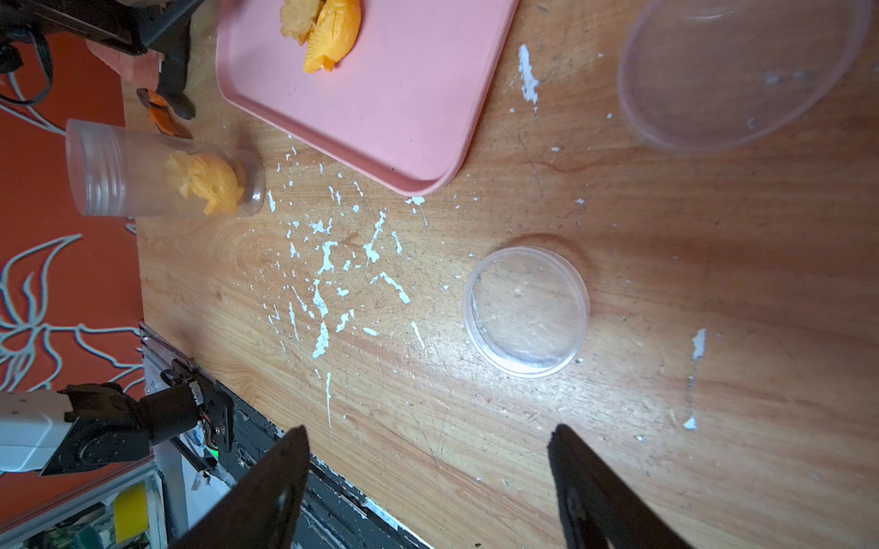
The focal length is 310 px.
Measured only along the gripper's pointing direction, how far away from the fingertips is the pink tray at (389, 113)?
approximately 16.6 centimetres
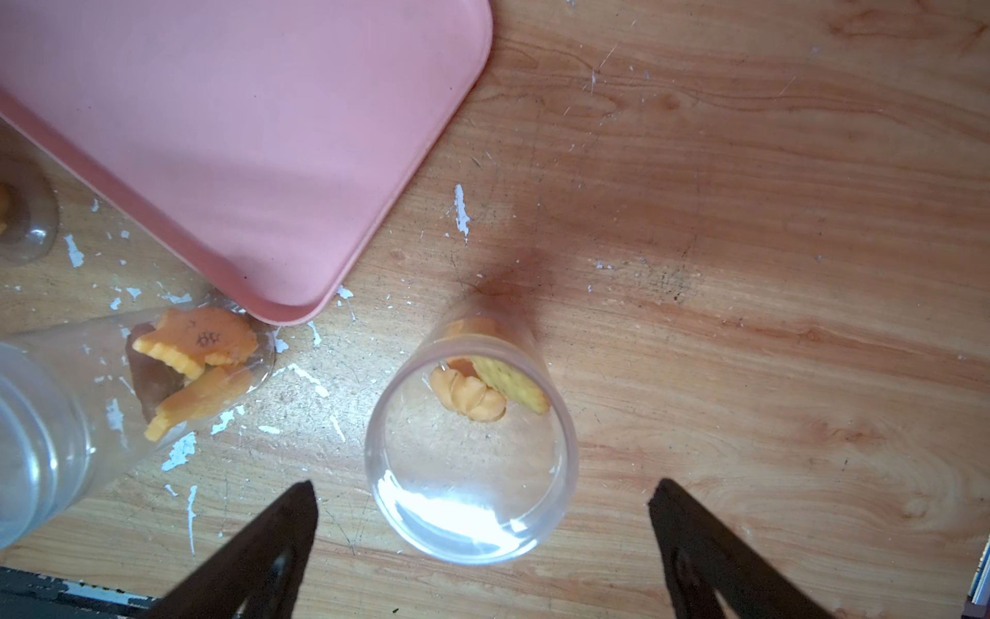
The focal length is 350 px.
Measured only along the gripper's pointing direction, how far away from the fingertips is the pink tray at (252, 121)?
approximately 16.8 centimetres
